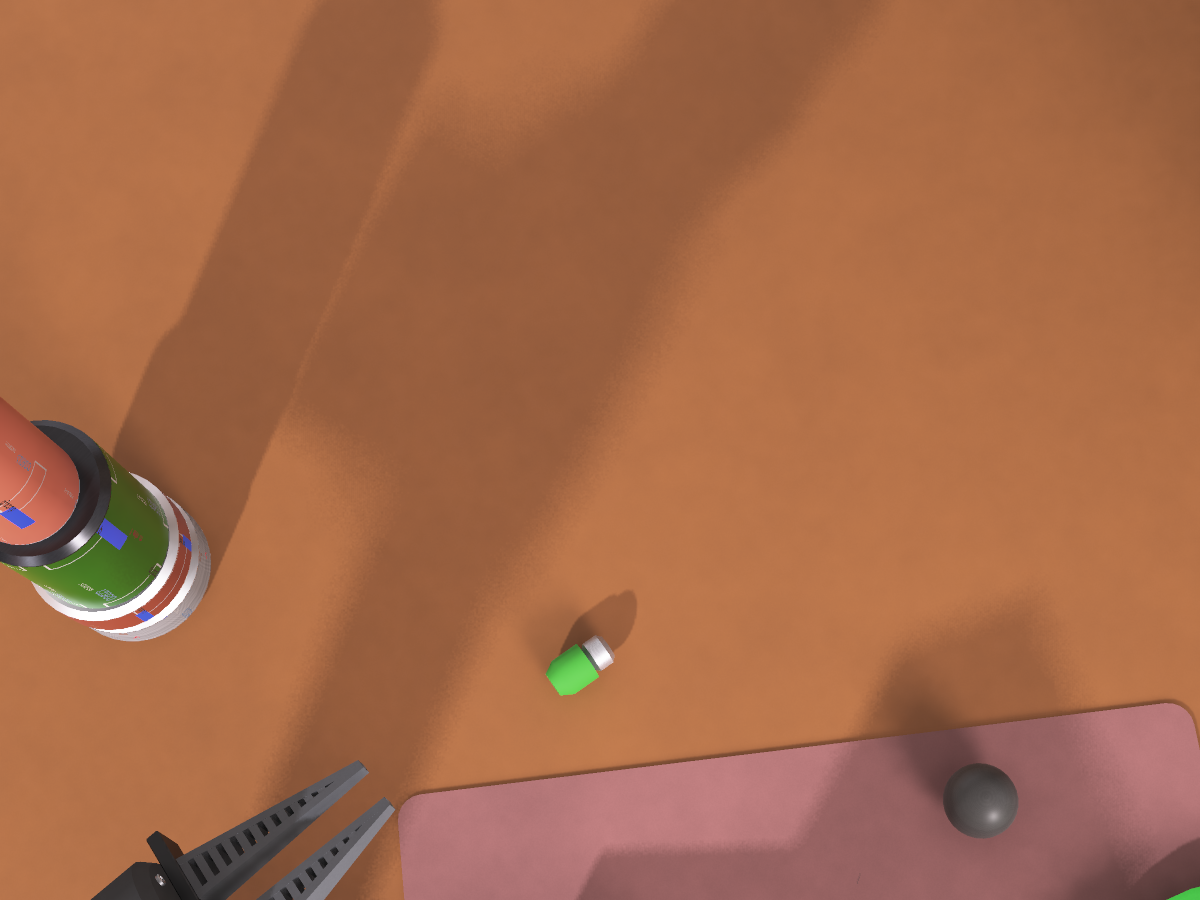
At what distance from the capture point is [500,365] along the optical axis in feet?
3.46

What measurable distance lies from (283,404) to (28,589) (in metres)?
0.18

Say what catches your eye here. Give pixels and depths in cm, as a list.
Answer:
- can (97, 532): 85.5 cm

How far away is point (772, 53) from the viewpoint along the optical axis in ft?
3.63

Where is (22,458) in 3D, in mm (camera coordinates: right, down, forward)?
(-254, 4, 777)

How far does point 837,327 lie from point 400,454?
0.887 feet

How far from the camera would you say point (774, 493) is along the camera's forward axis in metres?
1.02

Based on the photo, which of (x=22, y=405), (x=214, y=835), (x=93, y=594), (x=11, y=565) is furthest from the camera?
(x=22, y=405)

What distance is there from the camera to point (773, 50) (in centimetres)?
110.6

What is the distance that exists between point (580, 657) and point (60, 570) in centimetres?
28.4

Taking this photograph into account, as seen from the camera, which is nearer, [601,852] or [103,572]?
[103,572]

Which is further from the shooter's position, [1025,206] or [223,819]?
[1025,206]

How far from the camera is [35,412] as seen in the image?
1.06m

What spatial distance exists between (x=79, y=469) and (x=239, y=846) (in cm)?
23.5

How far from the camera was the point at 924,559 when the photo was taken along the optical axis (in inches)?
39.76

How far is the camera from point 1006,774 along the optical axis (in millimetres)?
949

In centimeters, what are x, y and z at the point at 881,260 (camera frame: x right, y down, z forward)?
(17.0, -11.4, 106.3)

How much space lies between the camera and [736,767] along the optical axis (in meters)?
0.98
